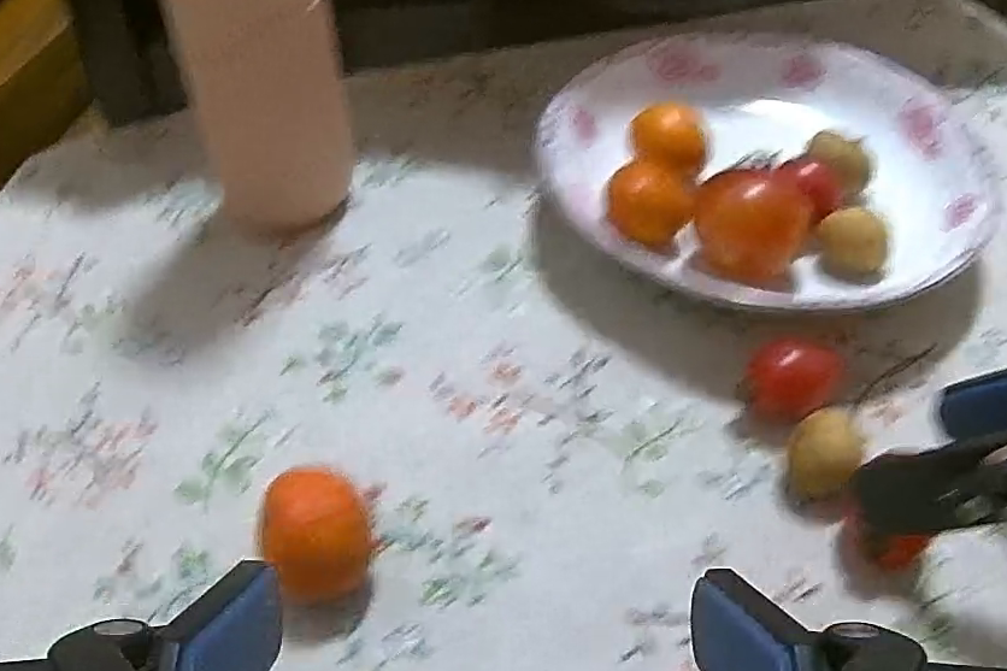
Printing this photo line by line beginning at the top, would the small round orange mandarin at (317, 545) start printing later than the tomato at (793, 376)?
Yes
After rotating the image 360 degrees, is the small round orange mandarin at (317, 545) on the left or right of the tomato at (793, 376)?
Left
Starting at the tomato at (793, 376) and applying the offset to the small round orange mandarin at (317, 545) twice, on which side of the small round orange mandarin at (317, 545) do you land, right or left?
Left
